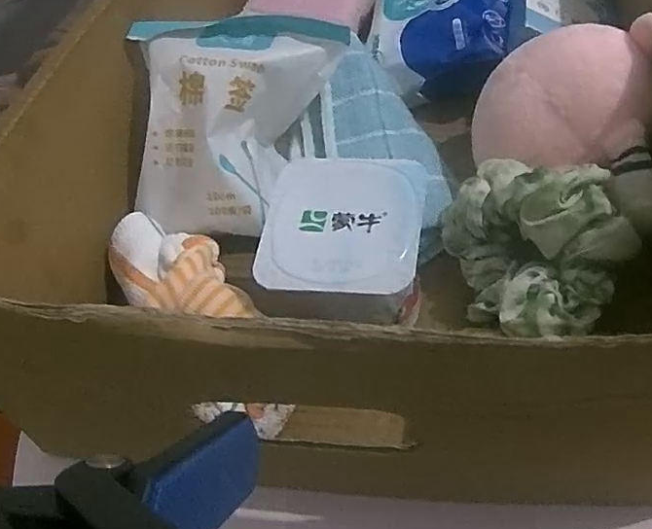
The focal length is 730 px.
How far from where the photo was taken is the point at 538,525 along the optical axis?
25.7cm

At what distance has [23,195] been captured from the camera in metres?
0.301

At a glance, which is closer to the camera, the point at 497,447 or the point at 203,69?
the point at 497,447

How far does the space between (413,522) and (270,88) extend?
220 mm

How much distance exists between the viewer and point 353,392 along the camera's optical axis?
215 millimetres

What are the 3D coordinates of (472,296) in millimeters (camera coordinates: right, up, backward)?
(65, -14, -322)

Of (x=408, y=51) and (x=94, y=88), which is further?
(x=408, y=51)

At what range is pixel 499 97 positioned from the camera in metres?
0.332

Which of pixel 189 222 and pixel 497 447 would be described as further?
pixel 189 222

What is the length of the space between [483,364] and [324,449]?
8.3cm

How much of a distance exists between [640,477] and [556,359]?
0.084 meters

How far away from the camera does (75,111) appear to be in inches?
13.25

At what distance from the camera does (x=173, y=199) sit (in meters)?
0.365

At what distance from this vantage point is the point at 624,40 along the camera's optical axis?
0.991ft

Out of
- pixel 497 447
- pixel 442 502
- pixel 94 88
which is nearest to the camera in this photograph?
pixel 497 447

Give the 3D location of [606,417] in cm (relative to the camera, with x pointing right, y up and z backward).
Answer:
(8.3, -4.7, -20.4)

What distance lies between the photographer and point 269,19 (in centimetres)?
36.2

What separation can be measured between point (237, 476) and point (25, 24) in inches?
28.81

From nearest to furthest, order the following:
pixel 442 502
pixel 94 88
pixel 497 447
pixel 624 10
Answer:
pixel 497 447 → pixel 442 502 → pixel 94 88 → pixel 624 10

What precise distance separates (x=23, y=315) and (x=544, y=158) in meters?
0.225

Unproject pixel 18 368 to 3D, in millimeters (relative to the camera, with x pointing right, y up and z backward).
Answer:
(-114, -37, -248)

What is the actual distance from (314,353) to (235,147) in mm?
183

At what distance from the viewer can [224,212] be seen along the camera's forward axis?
0.355 meters
